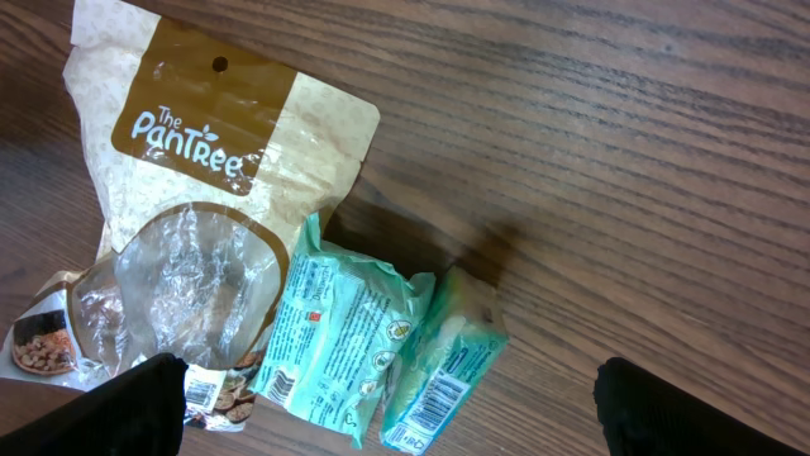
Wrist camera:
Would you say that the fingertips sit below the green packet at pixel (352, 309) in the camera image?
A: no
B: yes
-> B
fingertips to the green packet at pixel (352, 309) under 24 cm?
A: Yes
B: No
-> A
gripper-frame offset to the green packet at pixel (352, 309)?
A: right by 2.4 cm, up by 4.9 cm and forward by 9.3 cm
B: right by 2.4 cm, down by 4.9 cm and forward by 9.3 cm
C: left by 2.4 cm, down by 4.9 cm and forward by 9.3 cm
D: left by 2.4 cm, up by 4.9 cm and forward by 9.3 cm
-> C
